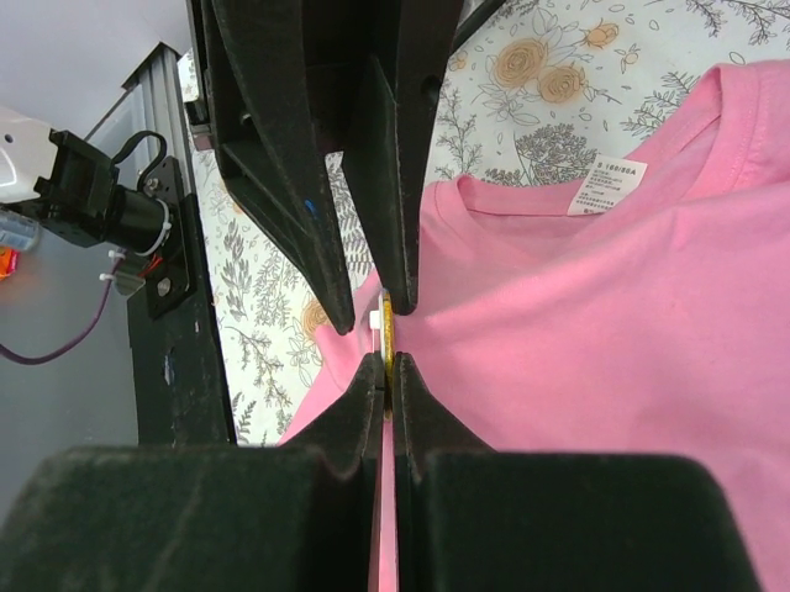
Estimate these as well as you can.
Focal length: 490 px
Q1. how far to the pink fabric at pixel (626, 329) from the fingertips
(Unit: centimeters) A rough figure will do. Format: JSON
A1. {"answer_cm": 16}

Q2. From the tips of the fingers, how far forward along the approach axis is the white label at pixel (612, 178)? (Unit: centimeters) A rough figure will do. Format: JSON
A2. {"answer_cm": 16}

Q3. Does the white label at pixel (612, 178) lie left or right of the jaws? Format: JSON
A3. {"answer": "right"}

